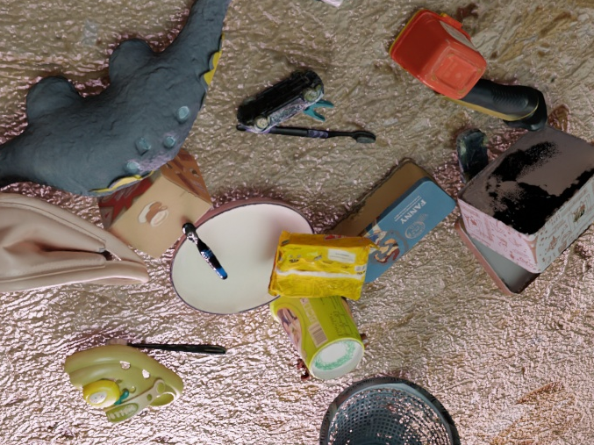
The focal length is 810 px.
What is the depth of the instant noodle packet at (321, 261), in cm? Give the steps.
Opposite edges: (273, 261), (367, 268)
Physical size: about 11.9 cm
Size in pixels = sqrt((367 - 273)^2 + (268 - 261)^2) = 94 px
Depth = focal length * physical size / size in pixels = 810 * 11.9 / 94 = 102.5 cm
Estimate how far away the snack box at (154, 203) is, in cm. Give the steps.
Opposite edges: (104, 228), (200, 171)
Physical size: about 12.4 cm
Size in pixels = sqrt((200 - 104)^2 + (228 - 171)^2) = 112 px
Depth = focal length * physical size / size in pixels = 810 * 12.4 / 112 = 89.7 cm
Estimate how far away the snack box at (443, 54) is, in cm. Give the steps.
Opposite edges: (404, 26), (478, 81)
Physical size: about 10.7 cm
Size in pixels = sqrt((478 - 404)^2 + (81 - 26)^2) = 92 px
Depth = focal length * physical size / size in pixels = 810 * 10.7 / 92 = 94.2 cm
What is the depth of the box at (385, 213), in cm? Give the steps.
Opposite edges: (365, 282), (455, 200)
Physical size: about 16.4 cm
Size in pixels = sqrt((455 - 365)^2 + (282 - 200)^2) = 122 px
Depth = focal length * physical size / size in pixels = 810 * 16.4 / 122 = 108.9 cm
